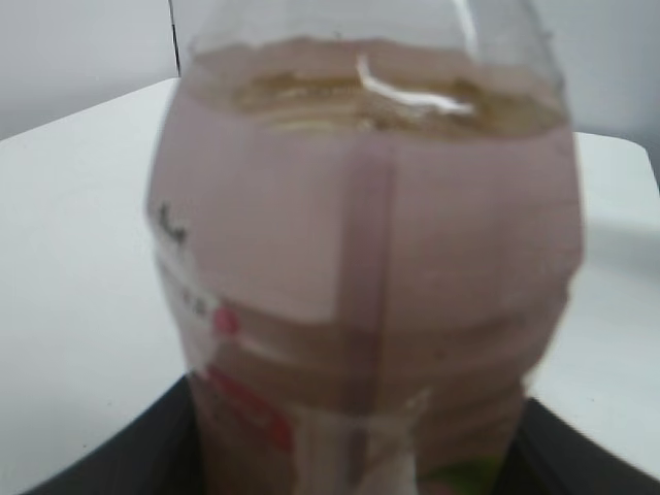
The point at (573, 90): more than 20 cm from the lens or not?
Yep
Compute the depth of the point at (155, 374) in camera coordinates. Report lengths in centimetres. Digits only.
22.5
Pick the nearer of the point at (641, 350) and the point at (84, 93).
point at (641, 350)
